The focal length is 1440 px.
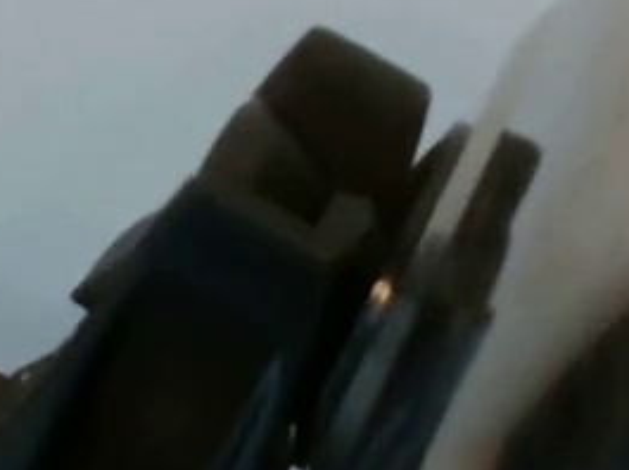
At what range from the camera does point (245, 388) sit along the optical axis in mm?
203

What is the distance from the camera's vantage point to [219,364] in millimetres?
203

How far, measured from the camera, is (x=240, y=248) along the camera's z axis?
7.82 inches

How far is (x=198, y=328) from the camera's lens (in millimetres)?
203

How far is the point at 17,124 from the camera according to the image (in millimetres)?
638

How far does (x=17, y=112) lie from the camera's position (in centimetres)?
63.6

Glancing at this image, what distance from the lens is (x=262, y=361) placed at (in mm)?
202
